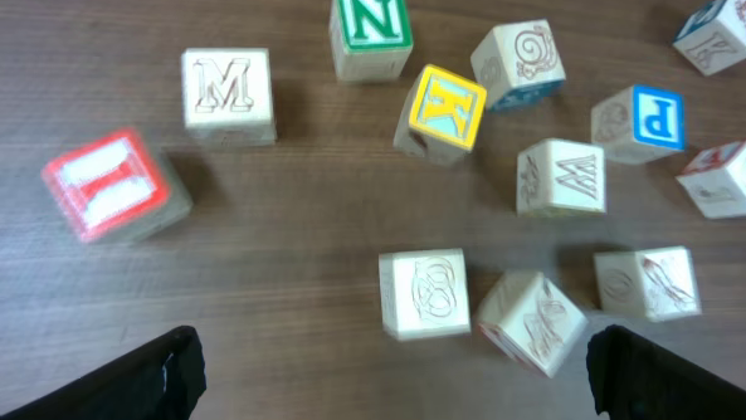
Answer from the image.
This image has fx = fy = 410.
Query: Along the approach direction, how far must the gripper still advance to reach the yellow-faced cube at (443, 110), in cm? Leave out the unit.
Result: 10.1
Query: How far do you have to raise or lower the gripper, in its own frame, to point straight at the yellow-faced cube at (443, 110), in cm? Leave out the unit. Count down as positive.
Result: -3.2
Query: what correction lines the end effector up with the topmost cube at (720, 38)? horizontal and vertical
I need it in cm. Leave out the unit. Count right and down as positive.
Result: [17.9, -5.6]
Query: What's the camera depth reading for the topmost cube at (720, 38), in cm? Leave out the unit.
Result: 22.7
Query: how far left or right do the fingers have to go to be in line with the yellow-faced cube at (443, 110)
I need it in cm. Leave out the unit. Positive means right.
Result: 1.8
